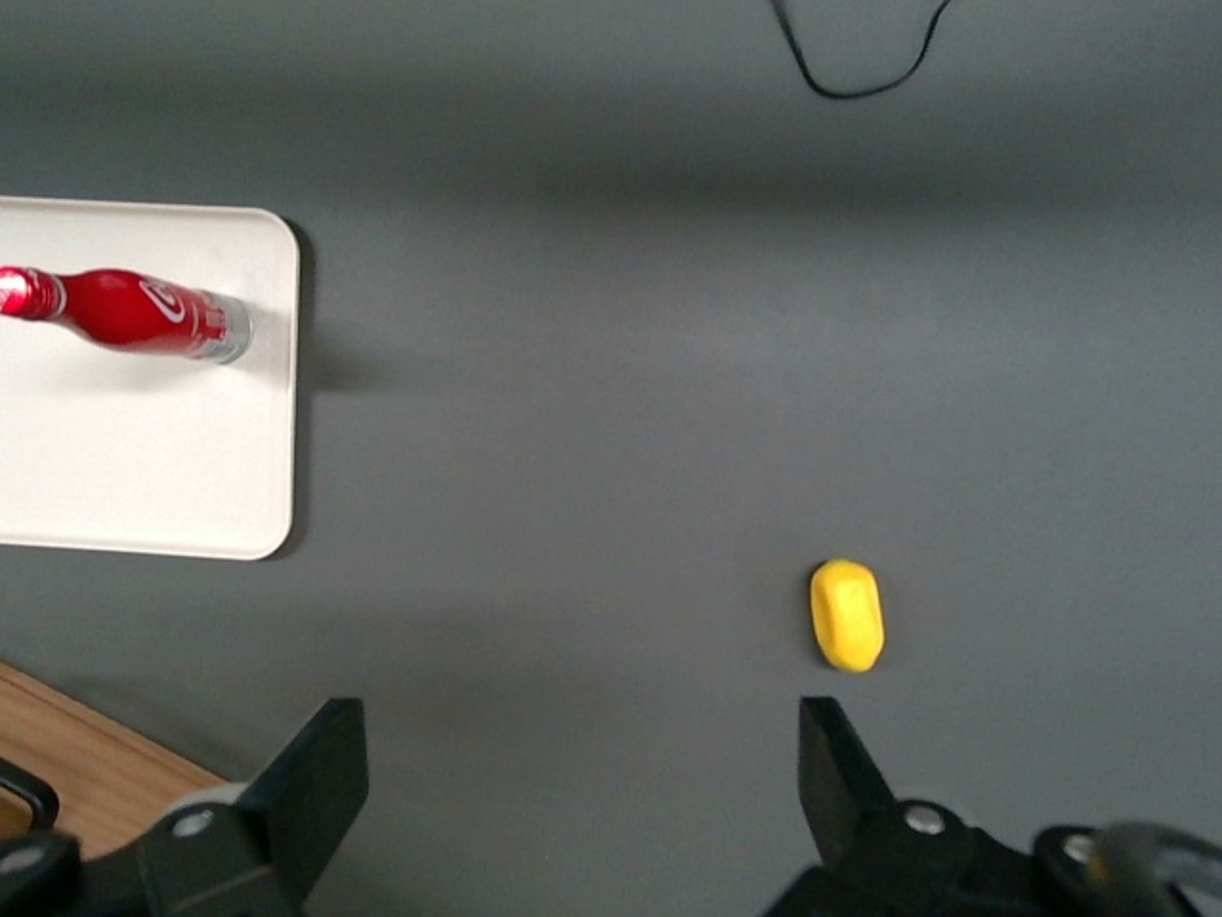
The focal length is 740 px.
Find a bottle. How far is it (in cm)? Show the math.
Pixel: (125, 310)
Edges: (120, 348), (129, 272)
Size in pixels = √((129 - 120)² + (348 - 272)²) = 77 px
True size ≈ 4.7 cm
Distance = focal length × true size / size in pixels = 740 × 4.7 / 77 = 45.2 cm
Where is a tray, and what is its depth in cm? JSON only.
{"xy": [128, 449], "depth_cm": 56.9}
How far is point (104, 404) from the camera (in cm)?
56.7
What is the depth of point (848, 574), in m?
0.52
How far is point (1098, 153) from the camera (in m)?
0.54
